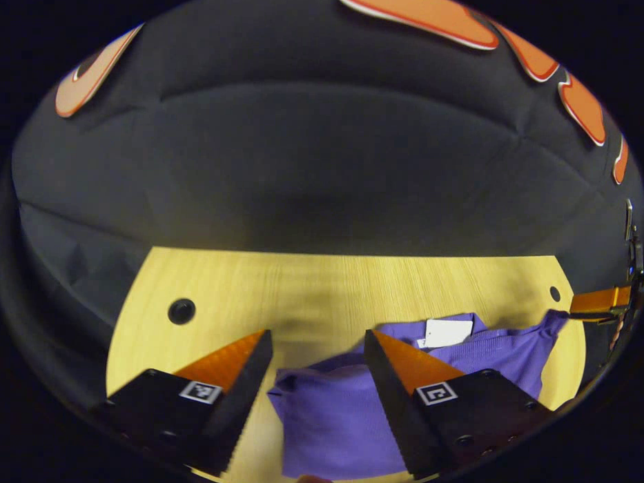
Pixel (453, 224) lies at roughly 0.285 m from the camera.
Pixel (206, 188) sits 0.235 m from the camera.
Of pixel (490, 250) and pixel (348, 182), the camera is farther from pixel (490, 250).
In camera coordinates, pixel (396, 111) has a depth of 0.150 m.
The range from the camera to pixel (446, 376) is 0.077 m.
